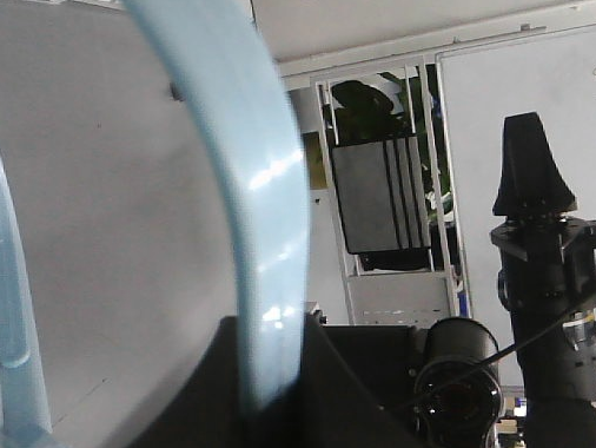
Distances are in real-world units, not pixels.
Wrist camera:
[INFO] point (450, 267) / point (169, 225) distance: 3.3 feet
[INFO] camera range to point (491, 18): 7.0 feet
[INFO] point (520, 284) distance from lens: 1.4 feet
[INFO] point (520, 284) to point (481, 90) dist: 5.2 feet
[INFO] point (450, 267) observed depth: 6.8 feet
